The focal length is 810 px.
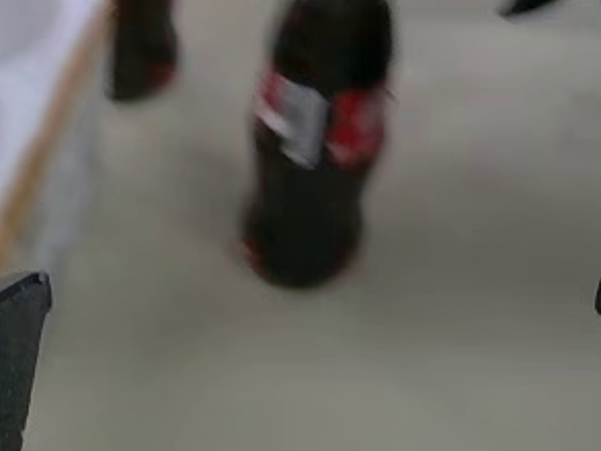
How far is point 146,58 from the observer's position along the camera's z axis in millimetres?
421

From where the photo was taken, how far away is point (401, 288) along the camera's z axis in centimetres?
36.7

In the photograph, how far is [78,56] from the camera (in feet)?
0.999

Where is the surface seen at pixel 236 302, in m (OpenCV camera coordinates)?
(-0.028, 0.033, 0.350)

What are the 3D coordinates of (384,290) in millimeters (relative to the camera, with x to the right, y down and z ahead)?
(37, 29, 365)

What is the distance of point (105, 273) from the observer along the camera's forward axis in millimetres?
351

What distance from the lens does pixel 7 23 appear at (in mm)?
326

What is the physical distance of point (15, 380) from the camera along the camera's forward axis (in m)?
0.087

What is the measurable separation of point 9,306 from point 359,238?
28.5 centimetres

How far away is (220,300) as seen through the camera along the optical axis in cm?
35.0

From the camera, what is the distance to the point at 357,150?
12.21 inches

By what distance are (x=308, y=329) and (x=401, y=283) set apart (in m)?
0.050

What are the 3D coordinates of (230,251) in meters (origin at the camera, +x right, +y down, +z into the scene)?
(-0.032, 0.012, 0.369)

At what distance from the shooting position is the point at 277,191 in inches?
12.71
